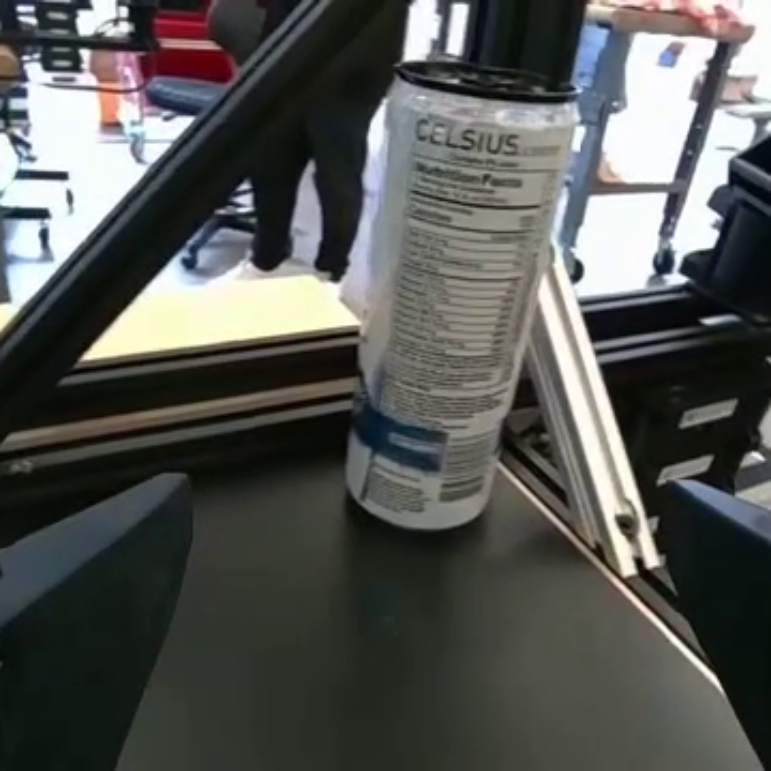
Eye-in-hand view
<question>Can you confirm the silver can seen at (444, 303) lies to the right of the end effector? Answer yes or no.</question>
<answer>Yes</answer>
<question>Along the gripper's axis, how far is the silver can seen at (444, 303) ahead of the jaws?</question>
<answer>Roughly 12.0cm</answer>
